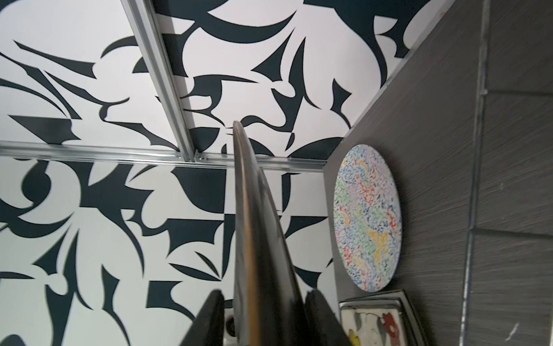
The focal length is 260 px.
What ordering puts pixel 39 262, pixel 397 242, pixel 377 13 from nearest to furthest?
pixel 377 13 < pixel 397 242 < pixel 39 262

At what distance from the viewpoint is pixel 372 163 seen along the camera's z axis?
1.589ft

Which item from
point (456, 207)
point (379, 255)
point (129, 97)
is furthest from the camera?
point (129, 97)

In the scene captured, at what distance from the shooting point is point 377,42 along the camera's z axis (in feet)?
1.377

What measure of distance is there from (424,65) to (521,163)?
7.05 inches

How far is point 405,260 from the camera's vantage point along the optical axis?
1.327 ft

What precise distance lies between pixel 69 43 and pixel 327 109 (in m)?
0.491

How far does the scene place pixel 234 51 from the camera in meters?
0.432

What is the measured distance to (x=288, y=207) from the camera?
78.1cm

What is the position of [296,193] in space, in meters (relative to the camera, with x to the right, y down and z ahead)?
(0.059, 0.056, 0.800)

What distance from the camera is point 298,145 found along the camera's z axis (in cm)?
73.1

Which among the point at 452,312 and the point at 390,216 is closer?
the point at 452,312

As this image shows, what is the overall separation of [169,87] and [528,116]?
19.22 inches

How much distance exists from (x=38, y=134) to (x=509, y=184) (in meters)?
0.934

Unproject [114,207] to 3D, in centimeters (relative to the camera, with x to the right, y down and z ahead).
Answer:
(-44.2, 8.6, 69.7)

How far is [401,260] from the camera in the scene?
41.2cm

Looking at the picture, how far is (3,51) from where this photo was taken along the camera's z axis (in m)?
0.405

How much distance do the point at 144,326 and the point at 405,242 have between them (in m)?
0.598

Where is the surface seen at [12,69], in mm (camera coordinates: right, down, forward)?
(-482, -178, 441)

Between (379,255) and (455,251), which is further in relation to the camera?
(379,255)

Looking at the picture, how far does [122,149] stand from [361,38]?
0.674 meters

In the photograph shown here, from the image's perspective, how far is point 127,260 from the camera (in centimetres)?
66.1

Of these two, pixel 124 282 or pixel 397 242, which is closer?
pixel 397 242
